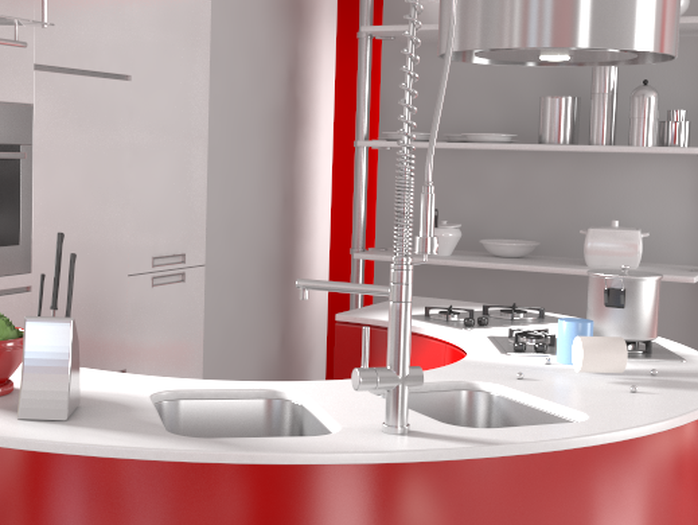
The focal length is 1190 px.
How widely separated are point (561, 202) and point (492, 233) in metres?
0.36

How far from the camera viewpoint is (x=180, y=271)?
5086mm

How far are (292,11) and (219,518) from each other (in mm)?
4254

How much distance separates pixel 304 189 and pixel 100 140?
179cm

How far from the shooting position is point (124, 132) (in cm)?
463

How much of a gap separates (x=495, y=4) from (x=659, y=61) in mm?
614

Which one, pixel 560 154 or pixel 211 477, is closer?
pixel 211 477

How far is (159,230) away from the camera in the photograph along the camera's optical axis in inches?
193

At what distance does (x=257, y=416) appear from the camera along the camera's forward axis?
2472 mm

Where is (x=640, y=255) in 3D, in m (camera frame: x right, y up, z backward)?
(1.21, 0.03, -5.08)

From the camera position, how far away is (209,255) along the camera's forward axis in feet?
17.4

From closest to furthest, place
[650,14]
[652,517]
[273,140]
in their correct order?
[652,517] → [650,14] → [273,140]

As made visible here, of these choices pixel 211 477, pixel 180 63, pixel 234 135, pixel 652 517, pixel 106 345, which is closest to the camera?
pixel 211 477

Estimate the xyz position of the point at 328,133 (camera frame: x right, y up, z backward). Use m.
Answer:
(-0.11, 0.68, -6.35)

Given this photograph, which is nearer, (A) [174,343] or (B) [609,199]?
(A) [174,343]

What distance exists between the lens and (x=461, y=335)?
3.32 metres

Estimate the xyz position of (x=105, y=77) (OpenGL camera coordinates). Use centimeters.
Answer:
(-94, 71, -452)

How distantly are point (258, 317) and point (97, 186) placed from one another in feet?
4.86

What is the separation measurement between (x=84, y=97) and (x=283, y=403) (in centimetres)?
228

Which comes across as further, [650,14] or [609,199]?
[609,199]

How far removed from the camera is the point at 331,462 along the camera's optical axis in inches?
77.6

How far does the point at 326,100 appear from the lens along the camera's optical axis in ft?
20.6

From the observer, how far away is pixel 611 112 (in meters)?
5.05
